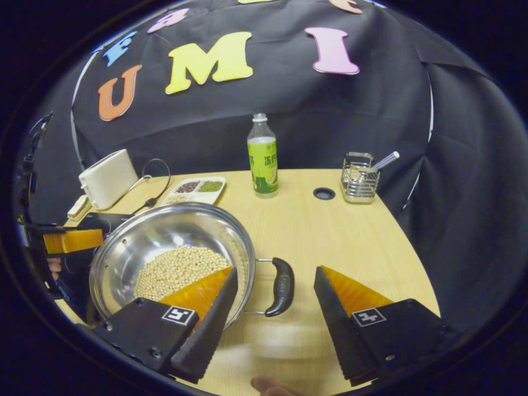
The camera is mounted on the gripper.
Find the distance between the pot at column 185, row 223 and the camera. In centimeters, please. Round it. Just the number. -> 28
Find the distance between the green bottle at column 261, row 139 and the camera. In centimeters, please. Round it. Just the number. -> 34
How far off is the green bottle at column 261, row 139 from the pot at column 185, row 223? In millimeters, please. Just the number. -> 235
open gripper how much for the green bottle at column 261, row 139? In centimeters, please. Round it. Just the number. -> 6
